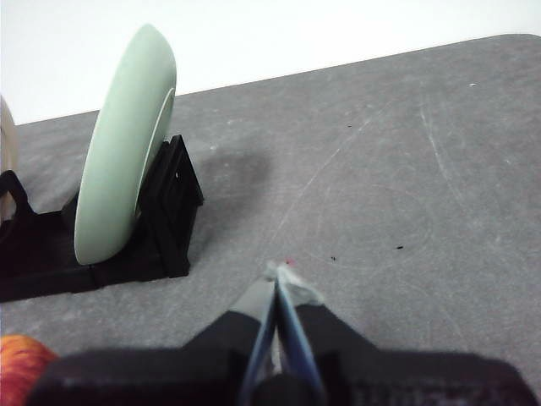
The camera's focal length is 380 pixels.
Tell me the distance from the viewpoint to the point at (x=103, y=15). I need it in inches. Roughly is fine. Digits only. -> 26
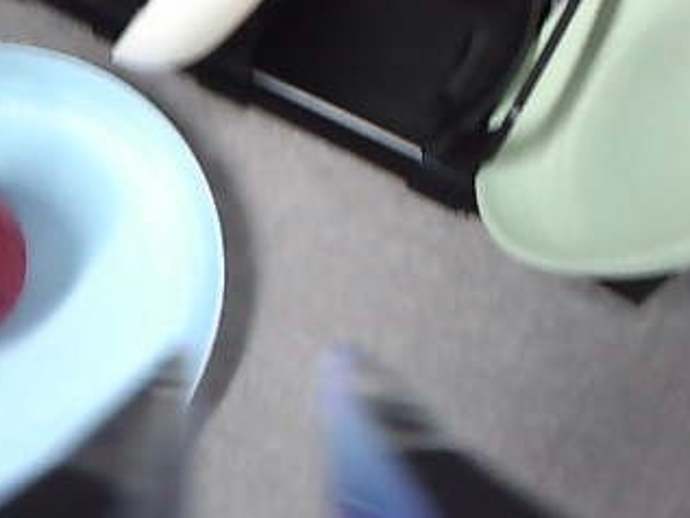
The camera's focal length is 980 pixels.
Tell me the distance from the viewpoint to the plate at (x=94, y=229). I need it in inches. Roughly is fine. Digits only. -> 15
